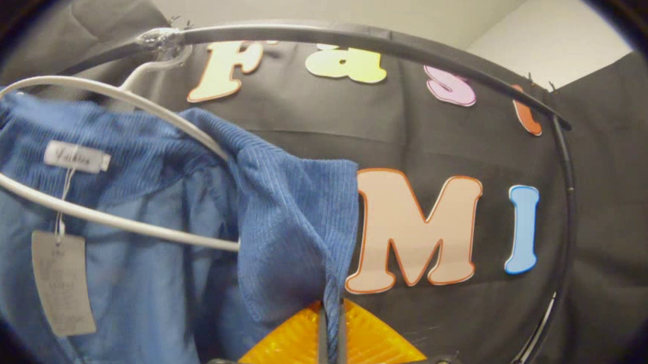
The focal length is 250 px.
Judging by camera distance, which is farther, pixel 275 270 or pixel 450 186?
pixel 450 186

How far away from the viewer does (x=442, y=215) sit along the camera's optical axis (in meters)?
0.506

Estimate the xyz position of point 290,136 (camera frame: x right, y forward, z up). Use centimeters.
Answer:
(-7.7, 54.0, 11.9)

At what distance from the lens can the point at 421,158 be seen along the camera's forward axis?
552mm

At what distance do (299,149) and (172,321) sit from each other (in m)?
0.462

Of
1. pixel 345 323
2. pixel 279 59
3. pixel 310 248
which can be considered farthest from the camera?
pixel 279 59

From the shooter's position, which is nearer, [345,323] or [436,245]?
[345,323]

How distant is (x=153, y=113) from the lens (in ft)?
0.430

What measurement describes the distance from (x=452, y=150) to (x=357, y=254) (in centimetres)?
40.6

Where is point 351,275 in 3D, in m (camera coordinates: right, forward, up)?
(0.057, 0.450, -0.216)

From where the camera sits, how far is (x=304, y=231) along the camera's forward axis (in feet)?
0.404

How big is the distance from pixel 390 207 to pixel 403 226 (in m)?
0.055

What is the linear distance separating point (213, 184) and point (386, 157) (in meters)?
0.443

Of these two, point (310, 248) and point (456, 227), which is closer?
point (310, 248)

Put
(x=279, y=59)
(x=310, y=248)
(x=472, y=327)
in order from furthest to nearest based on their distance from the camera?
(x=279, y=59)
(x=472, y=327)
(x=310, y=248)

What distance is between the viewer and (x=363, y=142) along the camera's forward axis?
0.548m

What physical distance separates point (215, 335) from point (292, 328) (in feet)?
0.300

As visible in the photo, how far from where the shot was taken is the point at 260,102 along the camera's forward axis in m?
0.569

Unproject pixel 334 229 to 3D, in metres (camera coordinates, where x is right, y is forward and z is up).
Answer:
(0.006, 0.139, -0.032)

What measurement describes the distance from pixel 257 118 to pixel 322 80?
220 mm

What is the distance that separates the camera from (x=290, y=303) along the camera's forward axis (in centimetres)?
12.9

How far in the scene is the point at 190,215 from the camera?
0.500ft

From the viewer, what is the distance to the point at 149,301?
112 mm
